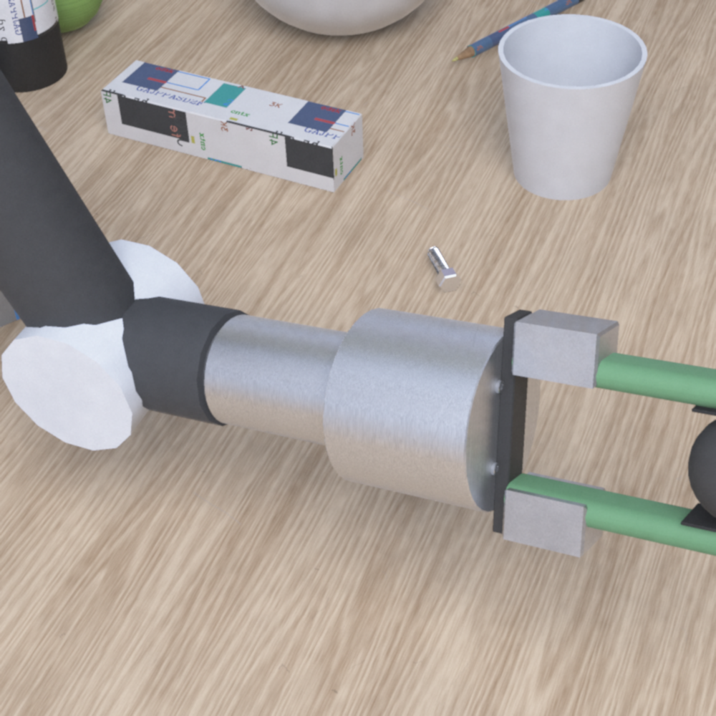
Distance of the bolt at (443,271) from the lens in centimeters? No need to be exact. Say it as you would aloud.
eighty-one centimetres
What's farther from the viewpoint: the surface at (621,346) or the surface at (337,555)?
the surface at (621,346)
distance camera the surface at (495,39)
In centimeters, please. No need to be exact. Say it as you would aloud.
one hundred one centimetres
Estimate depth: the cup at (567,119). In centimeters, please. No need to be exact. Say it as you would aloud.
eighty-two centimetres
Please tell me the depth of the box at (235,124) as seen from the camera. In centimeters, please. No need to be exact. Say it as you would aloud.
eighty-nine centimetres
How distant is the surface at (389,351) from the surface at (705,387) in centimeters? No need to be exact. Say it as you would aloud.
twelve centimetres
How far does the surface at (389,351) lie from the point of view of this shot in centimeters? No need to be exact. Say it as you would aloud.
fifty-three centimetres
